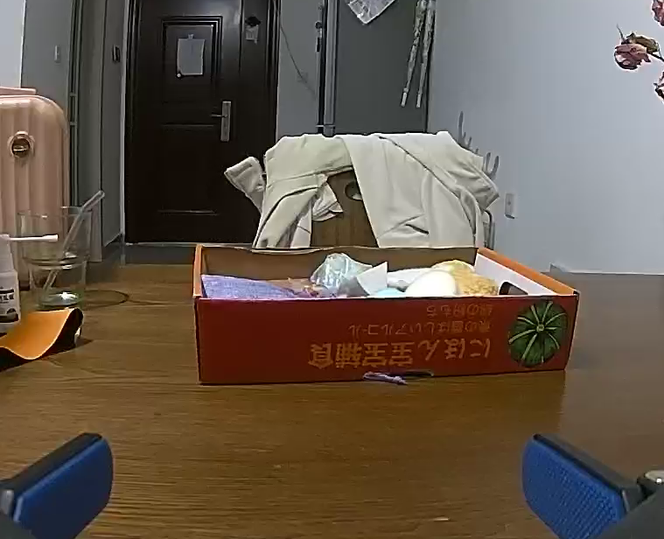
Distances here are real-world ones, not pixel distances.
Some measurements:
Quick check: how far is the spot at pixel column 108, row 71 from the spot at pixel column 628, row 94? Round it.
The 3D distance between the spot at pixel column 108, row 71 and the spot at pixel column 628, row 94 comes to 389 cm.
Let me know the depth of the spot at pixel column 500, row 476. Round it.
The camera is separated from the spot at pixel column 500, row 476 by 38 cm.
What's the 3D distance the spot at pixel column 187, row 29 to the spot at pixel column 319, row 311? Round it.
A string stretched from the spot at pixel column 187, row 29 to the spot at pixel column 319, row 311 would measure 474 cm.
